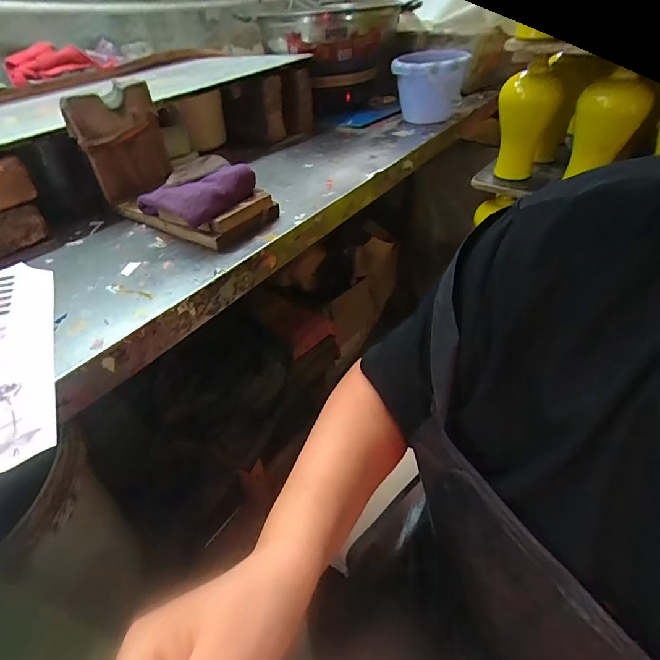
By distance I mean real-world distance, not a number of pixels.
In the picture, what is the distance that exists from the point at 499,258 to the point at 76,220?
61.6 cm

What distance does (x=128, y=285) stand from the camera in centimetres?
43.1

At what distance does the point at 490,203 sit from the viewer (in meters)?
0.865

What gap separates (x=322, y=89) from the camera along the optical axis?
1.045 m

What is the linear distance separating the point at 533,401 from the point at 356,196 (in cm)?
50.0

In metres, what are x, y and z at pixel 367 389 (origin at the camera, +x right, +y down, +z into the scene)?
(0.035, 0.055, 0.368)

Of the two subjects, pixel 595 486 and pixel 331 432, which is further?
pixel 331 432

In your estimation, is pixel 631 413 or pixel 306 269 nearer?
pixel 631 413

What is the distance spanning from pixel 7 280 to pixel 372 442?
18.04 inches

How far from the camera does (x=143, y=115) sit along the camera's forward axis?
1.815 feet

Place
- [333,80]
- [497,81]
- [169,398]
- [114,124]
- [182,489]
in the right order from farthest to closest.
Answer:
[497,81] > [333,80] > [182,489] > [169,398] > [114,124]

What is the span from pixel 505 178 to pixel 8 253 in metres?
0.845

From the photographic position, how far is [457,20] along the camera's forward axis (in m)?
1.064

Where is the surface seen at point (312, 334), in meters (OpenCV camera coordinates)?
(-0.035, 0.009, 0.777)

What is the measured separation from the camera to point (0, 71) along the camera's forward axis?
899 mm

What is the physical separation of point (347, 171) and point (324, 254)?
0.833 feet

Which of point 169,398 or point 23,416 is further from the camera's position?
point 169,398

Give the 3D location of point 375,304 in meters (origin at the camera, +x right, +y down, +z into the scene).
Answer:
(0.126, -0.069, 1.099)

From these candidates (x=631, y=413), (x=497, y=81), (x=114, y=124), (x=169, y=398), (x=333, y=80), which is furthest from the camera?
(x=497, y=81)

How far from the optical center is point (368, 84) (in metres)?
1.187

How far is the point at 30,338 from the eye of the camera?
0.377m

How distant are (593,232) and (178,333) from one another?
1.212ft

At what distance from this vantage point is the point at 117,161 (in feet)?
1.776
